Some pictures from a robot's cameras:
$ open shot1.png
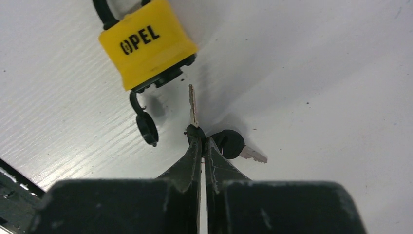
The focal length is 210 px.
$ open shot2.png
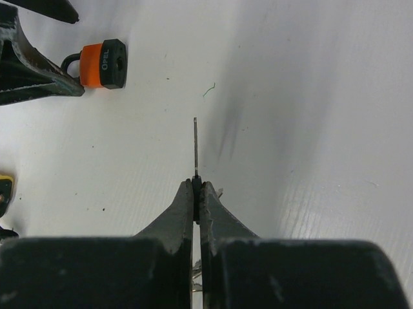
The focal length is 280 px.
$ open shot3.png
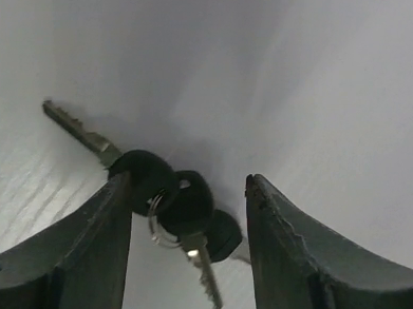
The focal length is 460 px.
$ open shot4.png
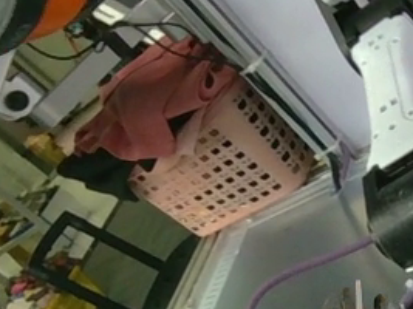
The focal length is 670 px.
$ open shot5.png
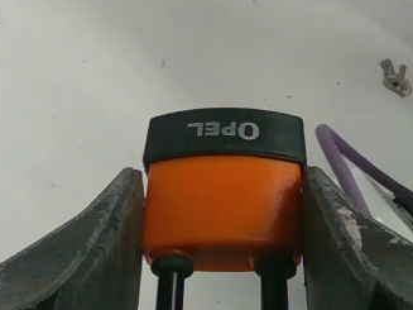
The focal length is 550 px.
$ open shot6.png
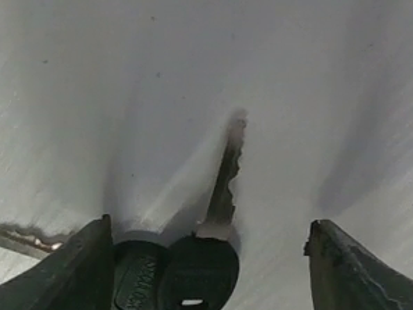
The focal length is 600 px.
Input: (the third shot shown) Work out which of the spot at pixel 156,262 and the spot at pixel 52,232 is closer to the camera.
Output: the spot at pixel 52,232
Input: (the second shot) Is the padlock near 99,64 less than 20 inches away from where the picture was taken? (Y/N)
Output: Y
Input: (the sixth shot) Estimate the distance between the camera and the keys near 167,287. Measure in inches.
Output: roughly 6.1 inches
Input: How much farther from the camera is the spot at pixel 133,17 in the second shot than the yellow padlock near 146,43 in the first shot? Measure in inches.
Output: 6.9 inches
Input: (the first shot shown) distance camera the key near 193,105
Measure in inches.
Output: roughly 6.1 inches
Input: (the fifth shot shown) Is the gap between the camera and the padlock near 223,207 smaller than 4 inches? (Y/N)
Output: N
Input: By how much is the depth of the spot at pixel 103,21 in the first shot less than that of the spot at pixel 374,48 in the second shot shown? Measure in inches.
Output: 4.7 inches
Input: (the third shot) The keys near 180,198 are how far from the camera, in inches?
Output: roughly 6.5 inches
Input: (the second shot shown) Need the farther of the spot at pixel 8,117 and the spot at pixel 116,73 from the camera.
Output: the spot at pixel 8,117
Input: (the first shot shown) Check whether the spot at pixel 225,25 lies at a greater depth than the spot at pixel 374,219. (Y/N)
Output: N
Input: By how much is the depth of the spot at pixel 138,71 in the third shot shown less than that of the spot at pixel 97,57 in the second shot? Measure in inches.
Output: 4.4 inches
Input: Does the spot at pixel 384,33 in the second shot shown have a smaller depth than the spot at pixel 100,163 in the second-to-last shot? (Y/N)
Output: Y
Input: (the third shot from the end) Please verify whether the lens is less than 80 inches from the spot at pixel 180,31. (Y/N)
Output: Y
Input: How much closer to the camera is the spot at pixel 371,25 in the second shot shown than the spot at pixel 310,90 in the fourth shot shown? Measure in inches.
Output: 23.3 inches
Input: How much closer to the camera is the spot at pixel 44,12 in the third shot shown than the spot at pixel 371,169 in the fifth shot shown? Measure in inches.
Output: 13.5 inches
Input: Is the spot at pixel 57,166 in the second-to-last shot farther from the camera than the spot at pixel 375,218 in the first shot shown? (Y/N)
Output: Y
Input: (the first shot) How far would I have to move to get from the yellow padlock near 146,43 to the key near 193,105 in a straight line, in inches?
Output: roughly 2.2 inches
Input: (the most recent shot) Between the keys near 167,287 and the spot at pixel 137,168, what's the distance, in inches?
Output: roughly 1.3 inches
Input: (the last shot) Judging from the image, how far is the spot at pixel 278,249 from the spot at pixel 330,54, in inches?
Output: roughly 2.1 inches
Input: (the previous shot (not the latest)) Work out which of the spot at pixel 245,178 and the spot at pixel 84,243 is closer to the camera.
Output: the spot at pixel 84,243
